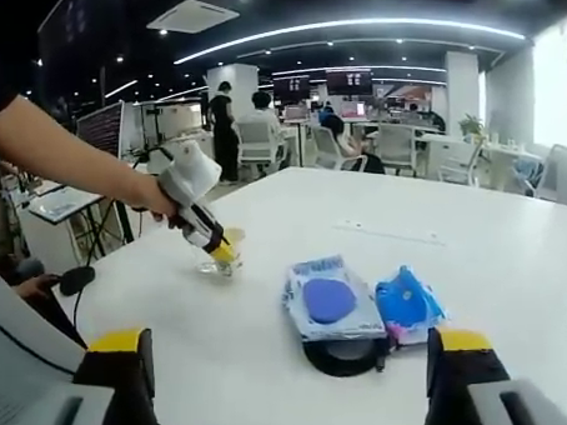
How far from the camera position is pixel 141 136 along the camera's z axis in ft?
17.43

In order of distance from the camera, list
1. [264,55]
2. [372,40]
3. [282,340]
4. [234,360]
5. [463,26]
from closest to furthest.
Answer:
[234,360], [282,340], [463,26], [372,40], [264,55]

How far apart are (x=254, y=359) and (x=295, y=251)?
0.28 m

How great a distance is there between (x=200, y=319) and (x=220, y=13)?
140.55 inches

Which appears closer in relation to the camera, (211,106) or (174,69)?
(211,106)

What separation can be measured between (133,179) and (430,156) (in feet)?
10.15

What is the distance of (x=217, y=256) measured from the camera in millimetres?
416

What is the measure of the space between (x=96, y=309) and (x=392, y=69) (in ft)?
21.54

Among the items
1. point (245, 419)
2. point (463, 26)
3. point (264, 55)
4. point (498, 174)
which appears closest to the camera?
point (245, 419)

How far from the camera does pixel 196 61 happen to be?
5006mm

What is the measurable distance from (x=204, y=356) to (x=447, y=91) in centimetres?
613.5

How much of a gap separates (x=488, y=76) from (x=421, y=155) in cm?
393.3

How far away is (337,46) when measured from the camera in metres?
5.04

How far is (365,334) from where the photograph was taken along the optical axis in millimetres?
277

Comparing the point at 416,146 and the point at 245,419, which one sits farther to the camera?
the point at 416,146

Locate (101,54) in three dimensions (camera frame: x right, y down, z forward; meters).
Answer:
(-3.178, -2.772, 3.152)

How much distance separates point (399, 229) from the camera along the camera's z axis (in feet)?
2.03

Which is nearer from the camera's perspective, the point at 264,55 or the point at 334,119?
the point at 334,119

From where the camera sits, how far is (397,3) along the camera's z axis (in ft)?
8.32

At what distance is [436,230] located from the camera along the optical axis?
0.59 m

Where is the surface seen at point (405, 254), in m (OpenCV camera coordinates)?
(0.256, 0.087, 0.508)

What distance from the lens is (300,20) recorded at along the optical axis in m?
3.46

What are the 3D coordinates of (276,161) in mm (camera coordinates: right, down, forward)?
(-88, -643, 3307)
